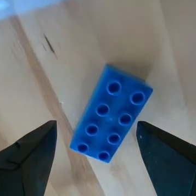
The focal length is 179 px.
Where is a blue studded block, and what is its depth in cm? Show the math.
Position in the image: (111, 120)
Edges: (87, 105), (131, 125)
Size in pixels = √((131 − 87)² + (125 − 105)²) = 48 px
Real size ≈ 3.2 cm
Distance from the camera = focal length × real size / size in pixels = 179 × 3.2 / 48 = 11.9 cm
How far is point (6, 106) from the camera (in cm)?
14.2
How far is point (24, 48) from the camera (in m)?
0.125
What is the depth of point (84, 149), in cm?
12.7
